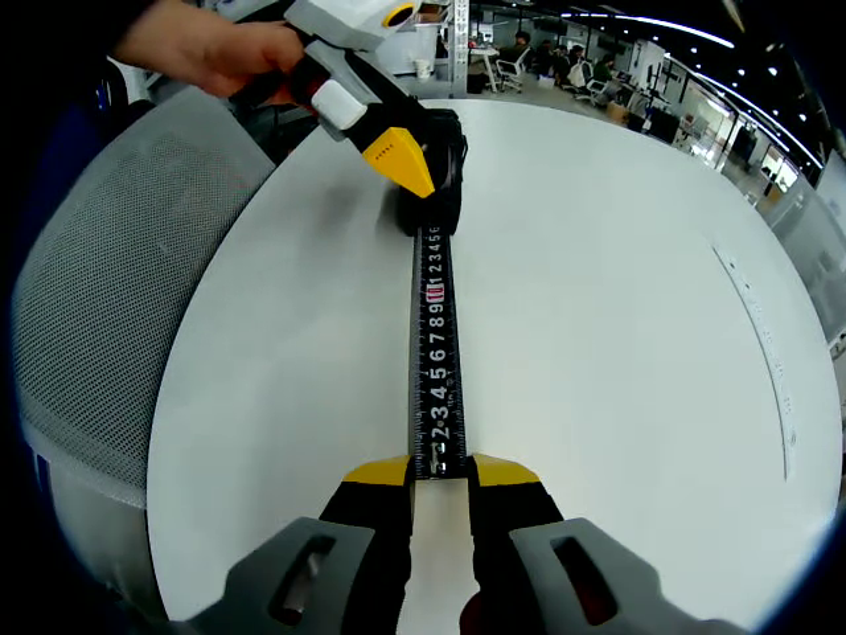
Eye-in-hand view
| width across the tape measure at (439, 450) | 24 millimeters |
